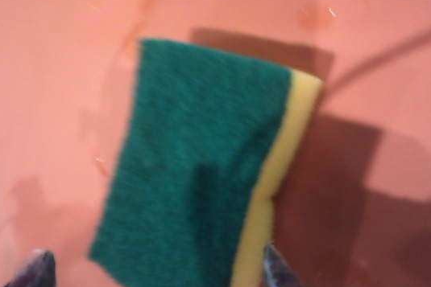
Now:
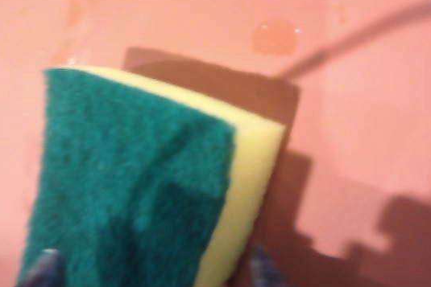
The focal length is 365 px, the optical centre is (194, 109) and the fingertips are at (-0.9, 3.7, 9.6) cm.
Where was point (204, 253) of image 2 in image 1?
[263, 162]
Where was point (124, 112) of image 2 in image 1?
[205, 64]
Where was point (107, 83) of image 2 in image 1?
[192, 47]
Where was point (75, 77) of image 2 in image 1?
[165, 43]
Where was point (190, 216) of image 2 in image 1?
[256, 133]
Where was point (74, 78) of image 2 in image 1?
[164, 44]
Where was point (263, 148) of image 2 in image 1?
[307, 91]
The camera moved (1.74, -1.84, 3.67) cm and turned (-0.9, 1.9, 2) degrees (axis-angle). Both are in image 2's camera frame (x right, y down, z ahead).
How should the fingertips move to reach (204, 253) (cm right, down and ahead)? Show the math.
Match in image 1: (263, 162)
Lens distortion: small
Without the rotation = (263, 162) rotated by (0.9, -1.9, -2) degrees = (252, 154)
Parallax in y = 154 - 253 = -99 px
Pixels from centre = 154 - 109 = 45 px
Depth = (focal length * move down - pixels from centre * move ahead) / parallax = (365 * (-1.84) - 45 * 3.67) / (-99) = (-671.6 - 165.15) / (-99) = -836.75 / (-99) = 8.5 cm
Right of the camera = (x - centre x) * depth / focal length = (204 - 194) * 8.5 / 365 = 0.2 cm
Down from the camera = (y - centre y) * depth / focal length = (253 - 109) * 8.5 / 365 = 3.4 cm
From the fingertips = (right, down, depth) - fingertips = (0.2, 3.4, 8.5) - (-0.9, 3.7, 9.6) = (1.1, -0.3, -1.1) cm
Between the fingers? yes
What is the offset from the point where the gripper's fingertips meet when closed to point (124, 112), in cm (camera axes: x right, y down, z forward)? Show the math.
Match in image 1: (205, 64)
Lens distortion: small
Without the rotation = (205, 64) rotated by (0.9, -1.9, -2) degrees = (191, 58)
Parallax in x = 191 - 124 = 67 px
Pixels from centre = 191 - 194 = -3 px
Depth = (focal length * move right - pixels from centre * move ahead) / parallax = (365 * 1.74 - (-3) * 3.67) / 67 = (635.1 - (-11.01)) / 67 = 646.11 / 67 = 9.6 cm
Right of the camera = (x - centre x) * depth / focal length = (124 - 194) * 9.6 / 365 = -1.8 cm
Down from the camera = (y - centre y) * depth / focal length = (112 - 109) * 9.6 / 365 = 0.1 cm
From the fingertips = (right, down, depth) - fingertips = (-1.8, 0.1, 9.6) - (-0.9, 3.7, 9.6) = (-0.9, -3.6, 0.0) cm
Between the fingers? no
